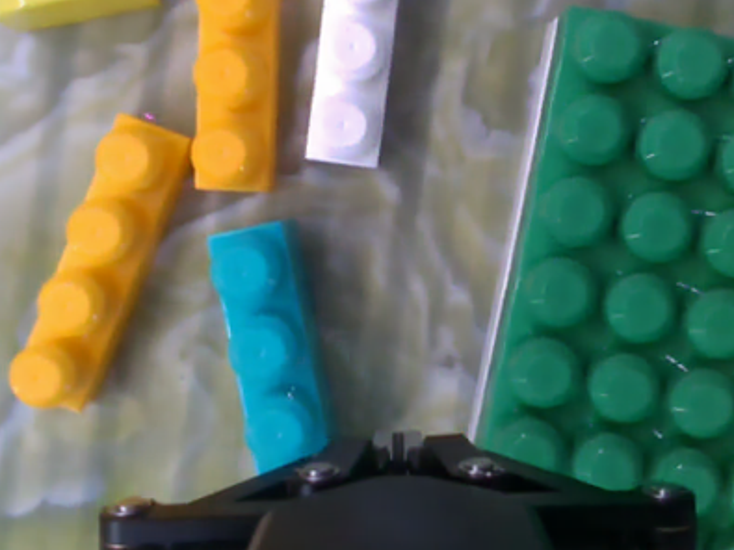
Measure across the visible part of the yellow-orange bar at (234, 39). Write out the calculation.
Actual size ≈ 3.2 cm
Edges: (200, 39), (278, 40)
Apparent size = √((278 − 200)² + (40 − 39)²) = 78 px
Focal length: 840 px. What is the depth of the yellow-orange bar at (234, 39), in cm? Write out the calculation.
Distance = focal length × actual size ÷ apparent size = 840 × 3.2 ÷ 78 = 34.5 cm
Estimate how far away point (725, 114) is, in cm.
32.6
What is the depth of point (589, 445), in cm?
32.6
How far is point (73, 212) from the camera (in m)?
0.375
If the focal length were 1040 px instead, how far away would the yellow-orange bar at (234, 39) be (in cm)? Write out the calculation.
Distance = focal length × actual size ÷ apparent size = 1040 × 3.2 ÷ 78 = 42.7 cm
